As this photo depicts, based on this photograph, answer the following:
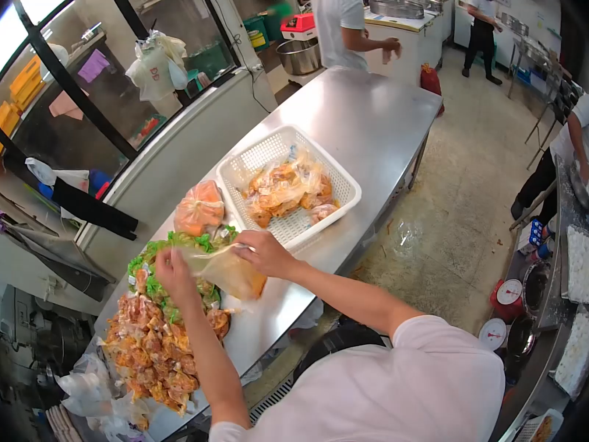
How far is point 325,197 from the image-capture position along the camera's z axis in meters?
0.729

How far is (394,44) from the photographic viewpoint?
95.8 cm

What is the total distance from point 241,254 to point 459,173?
75.62 inches

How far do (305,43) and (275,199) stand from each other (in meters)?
2.379

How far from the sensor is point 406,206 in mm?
1577

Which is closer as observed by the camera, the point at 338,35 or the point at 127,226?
the point at 338,35

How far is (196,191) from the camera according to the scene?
2.706 ft

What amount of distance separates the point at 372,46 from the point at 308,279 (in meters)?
1.317

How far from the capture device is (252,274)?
1.592 feet

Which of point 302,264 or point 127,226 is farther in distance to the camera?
point 127,226

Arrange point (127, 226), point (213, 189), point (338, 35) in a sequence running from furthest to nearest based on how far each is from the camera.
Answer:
point (127, 226) > point (338, 35) > point (213, 189)

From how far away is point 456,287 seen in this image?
48.59 inches

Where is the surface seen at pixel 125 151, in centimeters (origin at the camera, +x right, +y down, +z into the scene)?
(-103.8, -42.3, 106.0)

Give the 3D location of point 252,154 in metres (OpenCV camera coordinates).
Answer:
(-0.160, -0.258, 0.841)

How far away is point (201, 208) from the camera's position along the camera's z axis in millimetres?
779

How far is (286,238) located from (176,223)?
0.423 meters

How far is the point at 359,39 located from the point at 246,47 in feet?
2.484

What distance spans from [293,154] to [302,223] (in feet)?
1.006

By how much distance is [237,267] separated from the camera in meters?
0.450

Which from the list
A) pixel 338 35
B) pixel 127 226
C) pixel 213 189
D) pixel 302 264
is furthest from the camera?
pixel 127 226

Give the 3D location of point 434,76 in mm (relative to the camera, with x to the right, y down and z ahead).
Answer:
(1335, -1332, 1486)

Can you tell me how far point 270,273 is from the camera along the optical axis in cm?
41.0
